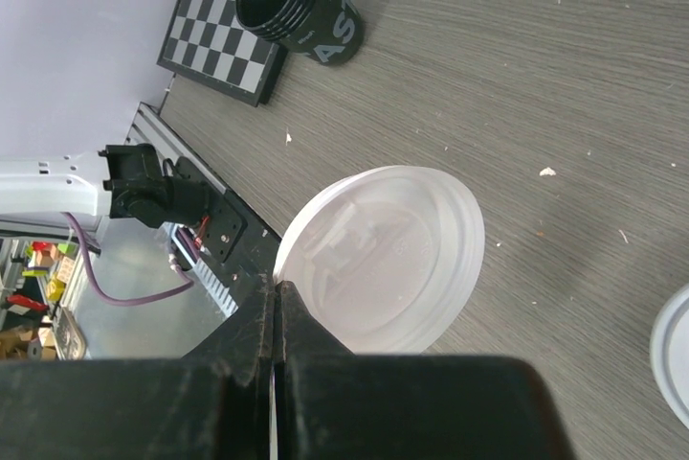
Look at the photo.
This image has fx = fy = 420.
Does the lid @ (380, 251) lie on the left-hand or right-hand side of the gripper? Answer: Right
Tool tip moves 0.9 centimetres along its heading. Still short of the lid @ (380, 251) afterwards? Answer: Yes
